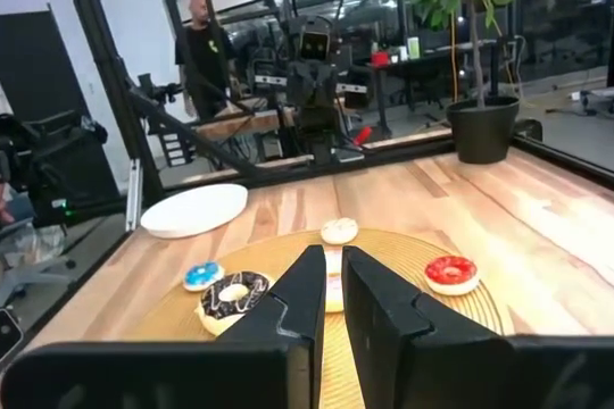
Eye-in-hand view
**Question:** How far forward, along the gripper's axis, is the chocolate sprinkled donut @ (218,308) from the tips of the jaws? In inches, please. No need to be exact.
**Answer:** 7 in in the pointing direction.

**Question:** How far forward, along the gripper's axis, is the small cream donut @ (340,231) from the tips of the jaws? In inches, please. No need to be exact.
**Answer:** 13 in in the pointing direction.

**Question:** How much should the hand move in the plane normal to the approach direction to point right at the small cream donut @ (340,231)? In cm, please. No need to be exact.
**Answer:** It's 3 cm to the right and 14 cm down in the gripper's frame.

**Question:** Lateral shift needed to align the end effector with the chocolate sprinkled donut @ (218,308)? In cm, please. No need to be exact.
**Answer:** About 9 cm to the left.

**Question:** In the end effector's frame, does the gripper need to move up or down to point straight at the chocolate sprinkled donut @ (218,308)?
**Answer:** You'd move down.

